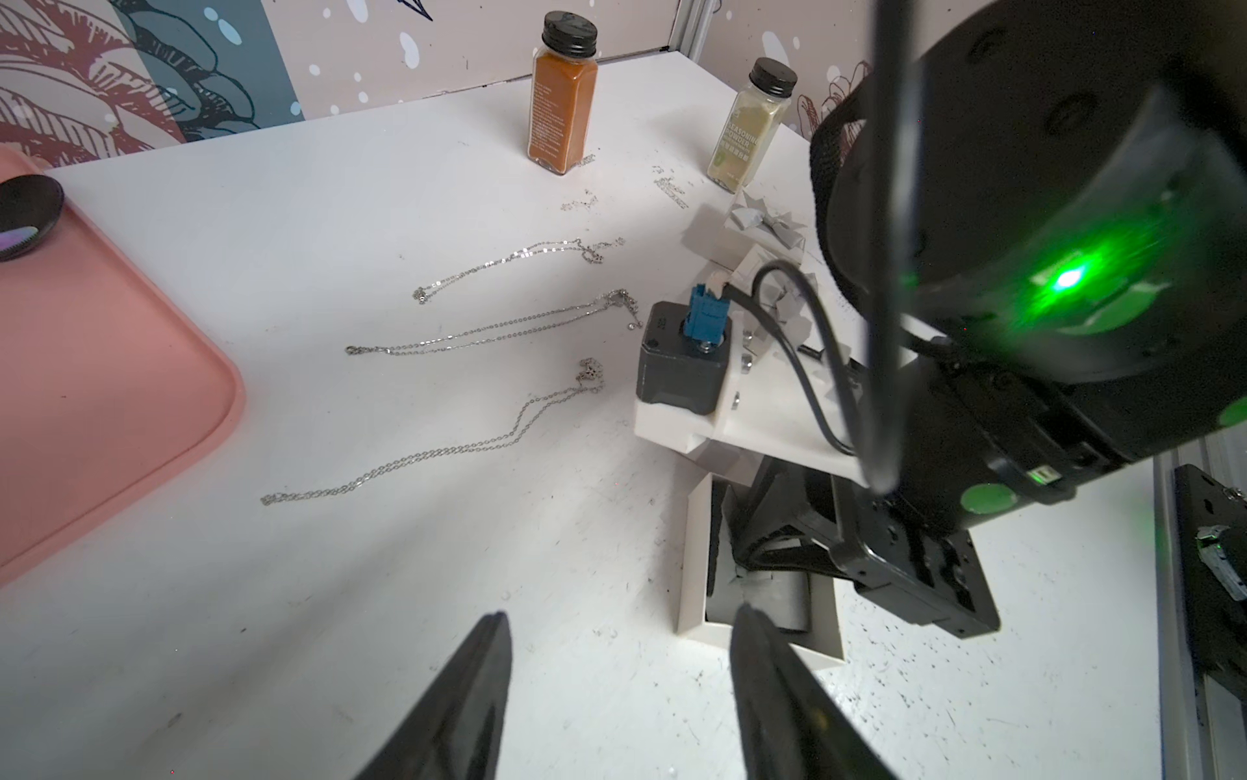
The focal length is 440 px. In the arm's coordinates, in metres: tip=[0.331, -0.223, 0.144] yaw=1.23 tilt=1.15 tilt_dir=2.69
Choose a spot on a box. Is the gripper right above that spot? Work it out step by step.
Box: at (690, 573)
Going straight down, the gripper lands at: (553, 690)
Gap right in the picture: about 0.065 m
Gap up in the picture: about 0.047 m
Picture right, in the arm's axes = (cos(yaw), sin(yaw)) = (cos(1.23), sin(1.23)) = (0.334, 0.942)
Picture up, in the arm's axes = (-sin(yaw), cos(yaw)) = (-0.942, 0.334)
Move = gap right * picture right + gap up * picture up = 0.065 * (0.334, 0.942) + 0.047 * (-0.942, 0.334) = (-0.023, 0.077) m
New position = tip + move = (0.331, -0.223) + (-0.023, 0.077) = (0.308, -0.146) m
Length of the move = sqrt((-0.023)^2 + 0.077^2) = 0.080 m
Lined up (within 0.02 m)? 0.080 >= 0.02, so no
